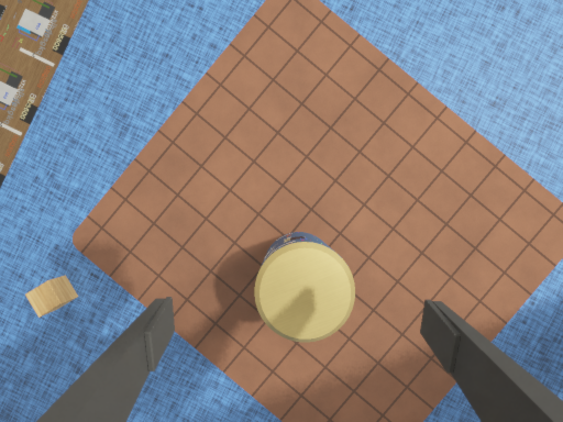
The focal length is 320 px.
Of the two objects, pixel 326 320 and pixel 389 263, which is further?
pixel 389 263

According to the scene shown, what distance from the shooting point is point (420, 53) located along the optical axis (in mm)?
337

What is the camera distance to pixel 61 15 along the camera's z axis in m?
1.066

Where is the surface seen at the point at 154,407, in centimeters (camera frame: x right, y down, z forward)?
(-13.8, 21.3, 34.2)

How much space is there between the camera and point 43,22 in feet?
3.501

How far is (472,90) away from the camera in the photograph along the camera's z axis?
0.336 meters

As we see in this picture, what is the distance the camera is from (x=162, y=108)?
0.340m

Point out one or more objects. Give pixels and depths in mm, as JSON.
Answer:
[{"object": "cube", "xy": [51, 296], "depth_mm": 316}, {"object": "can", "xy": [304, 288], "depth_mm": 227}]

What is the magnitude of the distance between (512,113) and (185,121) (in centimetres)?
35.0

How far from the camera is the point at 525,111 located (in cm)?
33.6

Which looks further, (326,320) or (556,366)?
(556,366)

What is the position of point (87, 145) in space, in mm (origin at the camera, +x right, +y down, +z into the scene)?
(-210, -71, 342)

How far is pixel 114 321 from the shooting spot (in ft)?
1.124

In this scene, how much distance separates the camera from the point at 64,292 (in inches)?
12.87

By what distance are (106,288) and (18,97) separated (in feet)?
3.661

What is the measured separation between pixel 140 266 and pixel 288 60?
27.2cm

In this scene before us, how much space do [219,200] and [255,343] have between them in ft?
0.519
